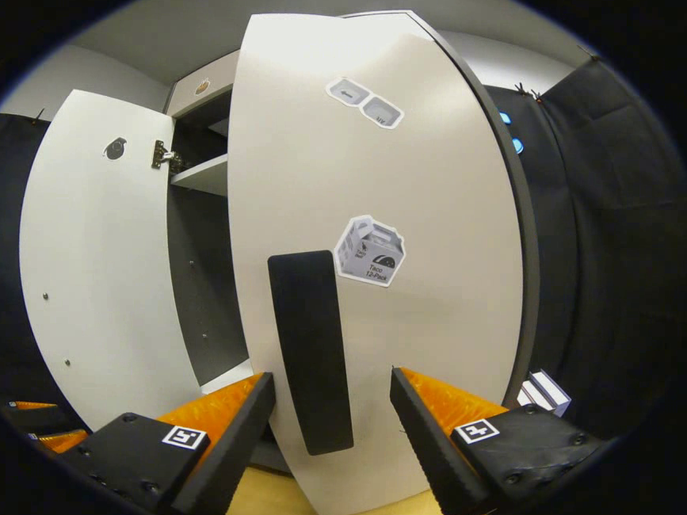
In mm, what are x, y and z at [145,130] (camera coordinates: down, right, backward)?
(-244, -321, -272)

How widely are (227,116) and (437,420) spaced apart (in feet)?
1.919

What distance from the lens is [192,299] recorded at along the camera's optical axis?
15.24 inches

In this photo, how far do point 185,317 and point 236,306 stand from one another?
0.538ft

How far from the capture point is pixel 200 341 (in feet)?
1.268

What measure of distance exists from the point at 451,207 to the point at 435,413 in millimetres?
172

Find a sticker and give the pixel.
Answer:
(369,251)

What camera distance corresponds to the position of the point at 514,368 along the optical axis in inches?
8.29

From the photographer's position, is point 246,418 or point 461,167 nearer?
point 246,418

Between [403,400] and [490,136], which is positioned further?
[490,136]

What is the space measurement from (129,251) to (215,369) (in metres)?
0.303

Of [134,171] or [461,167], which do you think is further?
[134,171]

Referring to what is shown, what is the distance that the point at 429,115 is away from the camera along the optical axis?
19.2 cm

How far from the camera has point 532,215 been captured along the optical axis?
20.4 cm

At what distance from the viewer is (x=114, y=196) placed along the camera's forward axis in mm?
235

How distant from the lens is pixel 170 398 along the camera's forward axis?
0.897ft

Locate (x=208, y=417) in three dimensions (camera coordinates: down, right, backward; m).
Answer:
(0.081, -0.058, -0.079)

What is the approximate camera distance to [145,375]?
0.801 feet
